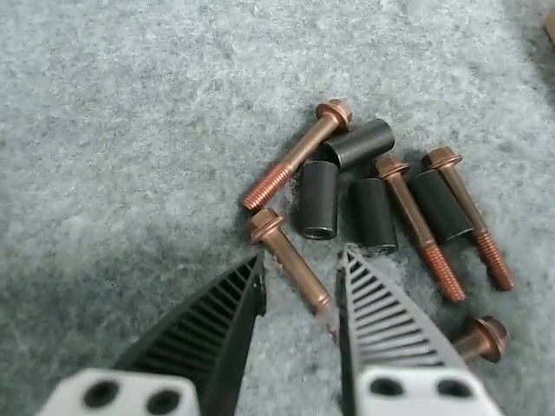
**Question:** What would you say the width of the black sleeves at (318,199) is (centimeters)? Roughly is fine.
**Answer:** 2 centimeters

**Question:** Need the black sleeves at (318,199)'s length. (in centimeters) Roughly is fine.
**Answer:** 4 centimeters

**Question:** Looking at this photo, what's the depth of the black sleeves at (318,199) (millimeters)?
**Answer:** 172 millimeters

